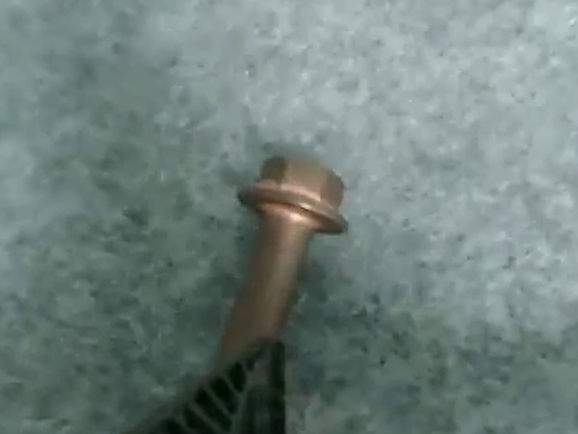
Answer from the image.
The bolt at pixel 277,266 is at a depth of 12.4 centimeters.
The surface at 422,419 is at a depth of 12.2 centimeters.
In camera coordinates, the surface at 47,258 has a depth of 13.8 centimeters.
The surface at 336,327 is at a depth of 12.9 centimeters.
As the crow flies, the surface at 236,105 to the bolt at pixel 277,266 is 3.8 centimeters.
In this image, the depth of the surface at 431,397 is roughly 12.3 centimeters.
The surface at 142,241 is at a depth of 13.7 centimeters.
